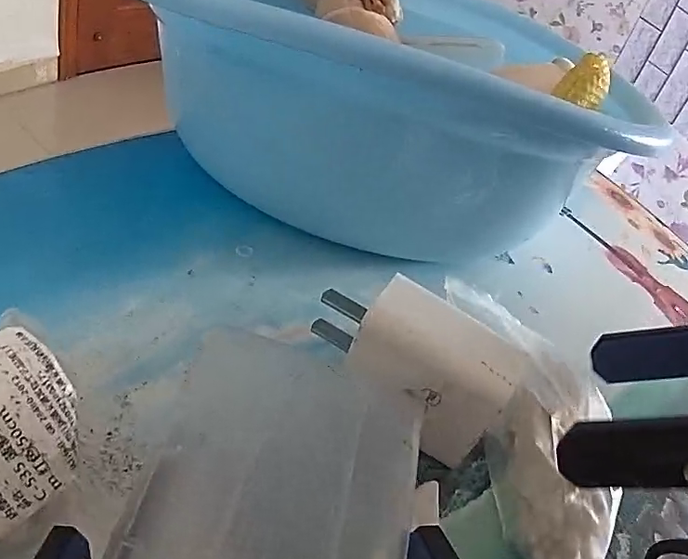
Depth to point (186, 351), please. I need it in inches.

It's about 6.7 in away.

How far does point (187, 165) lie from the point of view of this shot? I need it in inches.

Around 10.1 in.

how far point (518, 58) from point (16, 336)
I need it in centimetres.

About 31.5 cm, straight-line.

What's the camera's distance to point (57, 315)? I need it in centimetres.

Maybe 16.7 cm.

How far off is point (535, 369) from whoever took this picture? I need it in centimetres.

It's 16.3 cm away.

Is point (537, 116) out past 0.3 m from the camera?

No.

